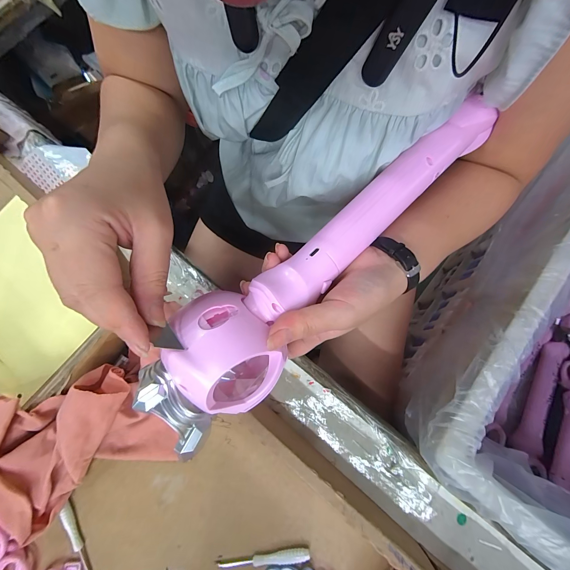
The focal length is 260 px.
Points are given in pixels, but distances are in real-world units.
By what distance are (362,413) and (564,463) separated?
1.811 feet

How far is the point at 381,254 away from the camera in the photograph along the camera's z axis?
0.213m

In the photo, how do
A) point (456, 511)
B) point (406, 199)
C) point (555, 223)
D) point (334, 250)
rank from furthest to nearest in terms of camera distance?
point (555, 223) → point (456, 511) → point (406, 199) → point (334, 250)

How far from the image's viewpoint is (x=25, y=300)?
0.313 m

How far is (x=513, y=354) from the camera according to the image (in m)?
0.253

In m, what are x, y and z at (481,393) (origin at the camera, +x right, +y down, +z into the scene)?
(0.183, 0.101, 0.245)

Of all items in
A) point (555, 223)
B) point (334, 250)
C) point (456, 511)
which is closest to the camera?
point (334, 250)

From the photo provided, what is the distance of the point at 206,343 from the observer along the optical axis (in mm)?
160

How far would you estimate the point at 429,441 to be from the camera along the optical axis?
0.245m

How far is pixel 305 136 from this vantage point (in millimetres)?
237

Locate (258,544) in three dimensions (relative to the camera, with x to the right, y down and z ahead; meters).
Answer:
(-0.025, 0.246, 0.249)

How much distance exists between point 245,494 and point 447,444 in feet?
0.643

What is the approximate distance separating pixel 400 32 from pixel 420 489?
1.188 feet

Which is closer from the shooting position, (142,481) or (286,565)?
(286,565)

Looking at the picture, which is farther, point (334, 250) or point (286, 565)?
point (286, 565)

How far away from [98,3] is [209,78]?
0.079 m

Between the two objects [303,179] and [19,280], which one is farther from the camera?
[19,280]

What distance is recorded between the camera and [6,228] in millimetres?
331

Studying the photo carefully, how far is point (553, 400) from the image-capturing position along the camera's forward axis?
56.8cm

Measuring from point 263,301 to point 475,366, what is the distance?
0.226m

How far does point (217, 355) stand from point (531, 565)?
0.342m

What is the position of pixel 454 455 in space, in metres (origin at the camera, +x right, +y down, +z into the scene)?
(0.149, 0.150, 0.231)

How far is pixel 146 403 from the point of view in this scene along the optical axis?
16.7 centimetres
